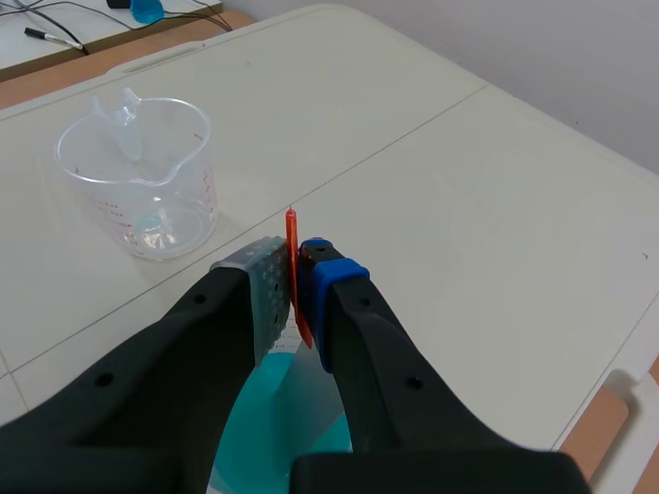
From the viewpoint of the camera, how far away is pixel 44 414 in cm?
5.7

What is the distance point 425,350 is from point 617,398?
14.0cm

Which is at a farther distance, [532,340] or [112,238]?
[112,238]

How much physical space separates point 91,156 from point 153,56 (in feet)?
0.87

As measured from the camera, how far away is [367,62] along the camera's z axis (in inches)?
19.39

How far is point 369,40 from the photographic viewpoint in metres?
0.52

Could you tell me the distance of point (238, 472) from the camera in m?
0.21

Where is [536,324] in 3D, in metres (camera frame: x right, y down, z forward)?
(0.155, 0.058, 0.303)

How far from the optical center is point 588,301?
316 millimetres

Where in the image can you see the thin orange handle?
(292,231)

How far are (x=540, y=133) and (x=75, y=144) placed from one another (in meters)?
0.43

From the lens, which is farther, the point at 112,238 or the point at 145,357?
the point at 112,238

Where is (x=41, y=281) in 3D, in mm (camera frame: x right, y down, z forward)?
(-210, 25, 296)

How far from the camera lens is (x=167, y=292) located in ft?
0.98

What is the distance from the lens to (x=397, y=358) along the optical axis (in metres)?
0.07

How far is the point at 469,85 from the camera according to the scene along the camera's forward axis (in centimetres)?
47.6

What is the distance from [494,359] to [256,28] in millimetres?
476

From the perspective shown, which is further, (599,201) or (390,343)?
(599,201)
